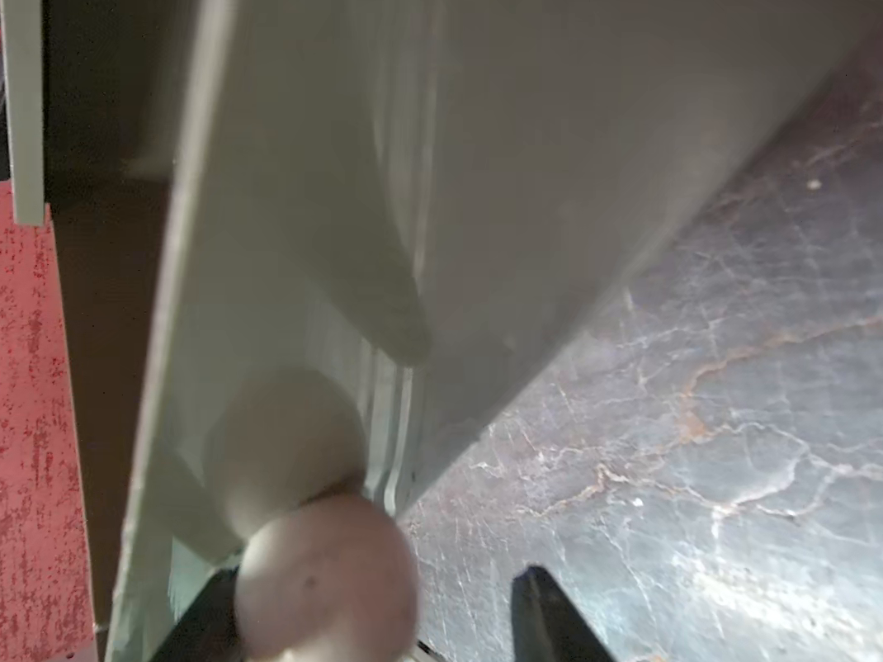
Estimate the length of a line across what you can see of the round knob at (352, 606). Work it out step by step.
Physical size: about 2.8 cm
Opposite edges: (234, 606), (419, 606)
Size in pixels = 419 - 234 = 185 px
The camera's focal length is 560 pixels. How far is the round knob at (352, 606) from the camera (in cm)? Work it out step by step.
Distance = focal length * physical size / size in pixels = 560 * 2.8 / 185 = 8.5 cm
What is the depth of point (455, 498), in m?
0.325
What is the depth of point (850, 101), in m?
0.164
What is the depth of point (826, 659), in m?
0.170
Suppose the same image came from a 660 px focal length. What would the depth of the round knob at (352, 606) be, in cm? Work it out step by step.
Distance = focal length * physical size / size in pixels = 660 * 2.8 / 185 = 10.0 cm
